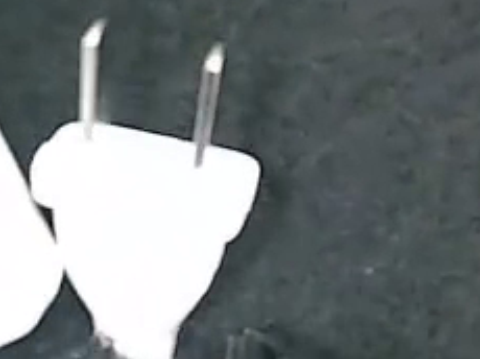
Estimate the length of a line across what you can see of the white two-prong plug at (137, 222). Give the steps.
Real size ≈ 2.5 cm
Edge pixels: (32, 179), (223, 258)
Size in pixels = √((223 - 32)² + (258 - 179)²) = 207 px
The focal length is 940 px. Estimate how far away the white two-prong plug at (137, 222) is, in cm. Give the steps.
Depth = focal length · real size / size in pixels = 940 · 2.5 / 207 = 11.4 cm
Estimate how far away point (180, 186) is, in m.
0.113
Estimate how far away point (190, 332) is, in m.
0.122
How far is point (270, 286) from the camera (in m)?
0.121
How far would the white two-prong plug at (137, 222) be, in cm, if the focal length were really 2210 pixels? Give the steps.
Depth = focal length · real size / size in pixels = 2210 · 2.5 / 207 = 26.7 cm
